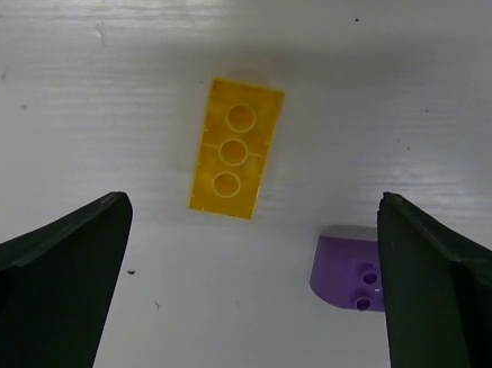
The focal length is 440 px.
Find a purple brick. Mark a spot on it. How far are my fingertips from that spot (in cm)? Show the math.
Where the fingertips would meet: at (239, 205), depth ≈ 14.9 cm
Purple brick: at (354, 276), depth ≈ 22.2 cm
Ahead = object depth − fingertip depth = 22.2 − 14.9 = 7.3 cm
Right of the fingertips ≈ 5.4 cm
Down from the fingertips ≈ 4.4 cm
Total distance = √(ahead² + right² + down²) = √(7.3² + 5.4² + 4.4²) = 10.1 cm
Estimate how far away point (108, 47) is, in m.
0.198
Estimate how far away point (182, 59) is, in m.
0.200
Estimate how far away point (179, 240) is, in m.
0.234
